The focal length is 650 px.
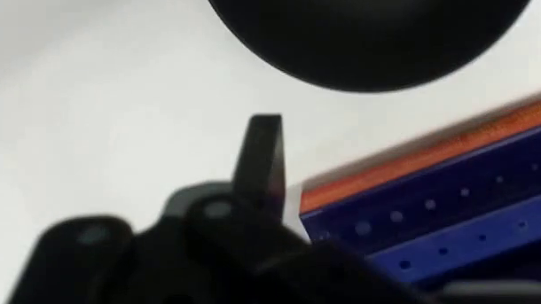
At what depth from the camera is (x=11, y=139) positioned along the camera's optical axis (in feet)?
1.410

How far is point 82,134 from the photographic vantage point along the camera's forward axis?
42.2 cm

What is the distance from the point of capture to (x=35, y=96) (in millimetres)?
417

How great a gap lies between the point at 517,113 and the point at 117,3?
0.246 meters

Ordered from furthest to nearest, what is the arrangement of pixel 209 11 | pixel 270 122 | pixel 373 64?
pixel 209 11 → pixel 373 64 → pixel 270 122

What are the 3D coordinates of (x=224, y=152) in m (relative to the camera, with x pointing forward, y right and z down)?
(0.414, -0.027, 0.000)

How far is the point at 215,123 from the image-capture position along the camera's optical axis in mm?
408

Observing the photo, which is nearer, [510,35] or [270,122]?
[270,122]

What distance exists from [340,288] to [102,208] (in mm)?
373

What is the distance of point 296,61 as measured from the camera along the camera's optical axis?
1.071 feet

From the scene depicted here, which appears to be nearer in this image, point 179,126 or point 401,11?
point 401,11

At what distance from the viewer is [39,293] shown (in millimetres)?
95

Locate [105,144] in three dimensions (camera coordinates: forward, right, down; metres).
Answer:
(0.423, -0.101, -0.005)

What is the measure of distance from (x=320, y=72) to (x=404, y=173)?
9.6cm

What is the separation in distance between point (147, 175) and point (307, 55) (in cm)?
14.9

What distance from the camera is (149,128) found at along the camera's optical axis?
0.415m

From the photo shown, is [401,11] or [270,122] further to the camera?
[401,11]

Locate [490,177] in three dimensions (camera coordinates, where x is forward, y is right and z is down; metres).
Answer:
(0.371, 0.130, 0.015)

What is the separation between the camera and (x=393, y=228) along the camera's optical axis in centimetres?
38.7

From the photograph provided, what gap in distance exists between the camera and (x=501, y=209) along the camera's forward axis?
0.338 metres

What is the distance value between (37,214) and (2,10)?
13.2 cm

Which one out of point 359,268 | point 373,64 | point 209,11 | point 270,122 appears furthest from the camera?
point 209,11

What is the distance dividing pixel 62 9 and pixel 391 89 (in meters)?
0.202
